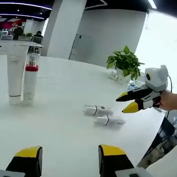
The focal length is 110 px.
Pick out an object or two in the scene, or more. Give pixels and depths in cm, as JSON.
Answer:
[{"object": "red-banded bottle", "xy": [31, 78], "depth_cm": 26.6}, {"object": "white desk", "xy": [54, 132], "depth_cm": 24.6}, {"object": "white tube", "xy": [15, 78], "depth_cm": 24.4}]

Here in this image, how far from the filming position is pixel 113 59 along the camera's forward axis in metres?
1.07

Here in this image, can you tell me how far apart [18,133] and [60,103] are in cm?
19.5

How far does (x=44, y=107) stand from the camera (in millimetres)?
319

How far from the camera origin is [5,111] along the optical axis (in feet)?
0.76

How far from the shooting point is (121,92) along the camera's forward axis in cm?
75.0

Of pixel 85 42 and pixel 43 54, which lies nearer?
pixel 43 54

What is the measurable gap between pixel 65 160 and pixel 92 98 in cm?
34.9

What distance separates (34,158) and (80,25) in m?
4.14

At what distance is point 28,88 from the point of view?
0.28 m

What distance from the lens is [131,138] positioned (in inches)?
13.04

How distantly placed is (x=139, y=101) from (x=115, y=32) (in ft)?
9.35

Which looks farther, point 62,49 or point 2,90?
point 62,49

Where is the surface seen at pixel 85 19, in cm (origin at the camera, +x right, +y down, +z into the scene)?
(1.7, -253.2, 325.4)

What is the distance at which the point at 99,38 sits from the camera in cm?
293.2

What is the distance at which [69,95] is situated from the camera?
0.45 metres

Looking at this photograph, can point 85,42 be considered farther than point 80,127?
Yes

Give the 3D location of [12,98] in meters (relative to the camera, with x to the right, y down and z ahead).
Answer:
(-0.230, 0.026, 0.261)
